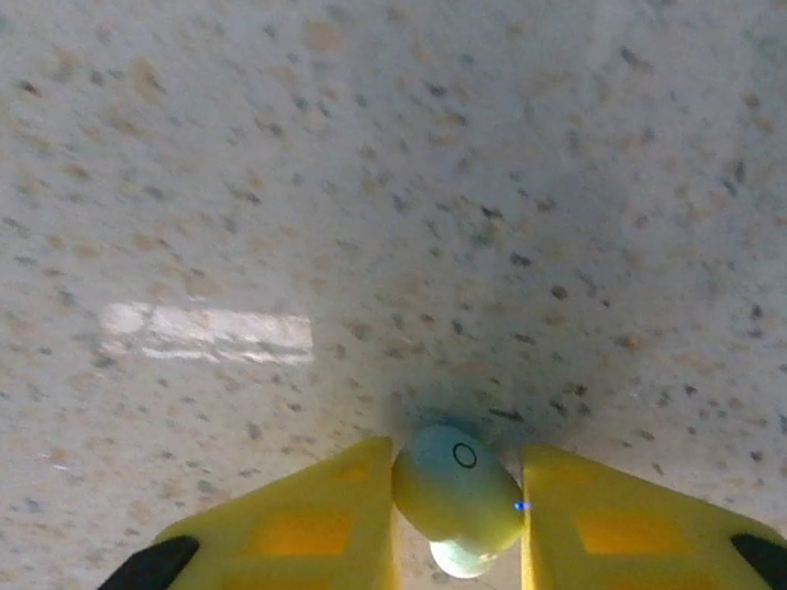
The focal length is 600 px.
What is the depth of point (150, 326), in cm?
9.1
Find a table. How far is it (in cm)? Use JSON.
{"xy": [422, 112], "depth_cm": 7.8}
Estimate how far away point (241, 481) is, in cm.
10.1
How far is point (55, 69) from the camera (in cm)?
7.8
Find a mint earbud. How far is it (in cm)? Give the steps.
Location: (454, 467)
Opposite edges: (410, 441), (501, 553)
Apparent size = √((501 − 410)² + (553 − 441)²) = 144 px
True size ≈ 2.2 cm
Distance = focal length × true size ÷ apparent size = 600 × 2.2 ÷ 144 = 9.2 cm
